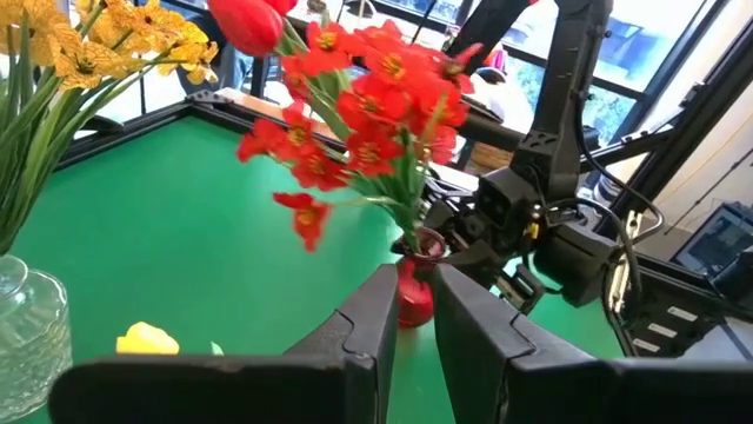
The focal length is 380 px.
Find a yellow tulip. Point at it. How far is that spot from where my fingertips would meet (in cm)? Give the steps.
Where the fingertips would meet: at (415, 282), depth ≈ 11.0 cm
Yellow tulip: at (145, 339), depth ≈ 28.7 cm
Ahead = object depth - fingertip depth = 28.7 - 11.0 = 17.7 cm
Right of the fingertips ≈ -18.8 cm
Down from the fingertips ≈ 7.5 cm
Straight-line distance = sqrt(ahead^2 + right^2 + down^2) = sqrt(17.7^2 + (-18.8)^2 + 7.5^2) = 26.9 cm
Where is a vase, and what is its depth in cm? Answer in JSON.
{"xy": [35, 333], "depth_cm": 22.4}
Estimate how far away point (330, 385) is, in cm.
3.4
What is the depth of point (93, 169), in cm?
47.6
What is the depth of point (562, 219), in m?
0.409
